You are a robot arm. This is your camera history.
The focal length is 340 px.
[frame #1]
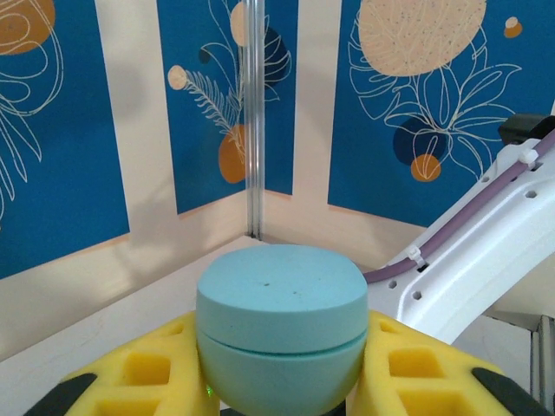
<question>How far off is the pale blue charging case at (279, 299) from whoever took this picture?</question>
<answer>Roughly 0.065m.</answer>
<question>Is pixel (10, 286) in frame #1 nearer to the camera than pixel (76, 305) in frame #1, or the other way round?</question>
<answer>Pixel (10, 286) in frame #1 is nearer the lens.</answer>
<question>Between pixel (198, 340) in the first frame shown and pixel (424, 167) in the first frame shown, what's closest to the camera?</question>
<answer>That's pixel (198, 340) in the first frame shown.</answer>
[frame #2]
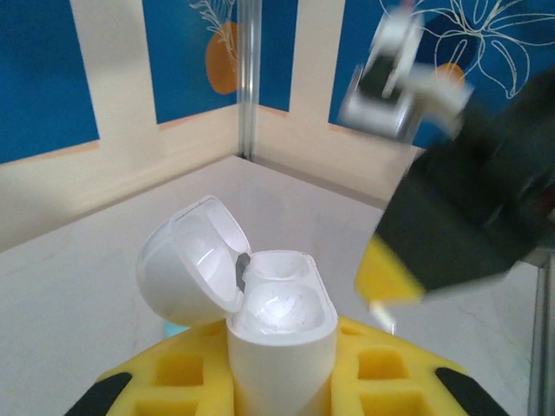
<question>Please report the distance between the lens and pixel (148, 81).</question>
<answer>The camera is 0.661m from pixel (148, 81).</answer>
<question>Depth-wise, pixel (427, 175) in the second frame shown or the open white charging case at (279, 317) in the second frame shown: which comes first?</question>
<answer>The open white charging case at (279, 317) in the second frame shown is closer.</answer>
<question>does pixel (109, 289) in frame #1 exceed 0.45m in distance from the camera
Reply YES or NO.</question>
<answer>YES</answer>
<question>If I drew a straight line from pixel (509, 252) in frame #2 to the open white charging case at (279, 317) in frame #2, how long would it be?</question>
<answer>Roughly 0.118m.</answer>
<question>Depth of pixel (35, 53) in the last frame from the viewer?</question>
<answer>About 0.496m from the camera.</answer>
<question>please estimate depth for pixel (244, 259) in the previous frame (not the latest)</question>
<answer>I'd say 0.085m.</answer>
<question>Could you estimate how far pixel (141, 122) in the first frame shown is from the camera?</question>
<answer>The camera is 0.686m from pixel (141, 122) in the first frame shown.</answer>
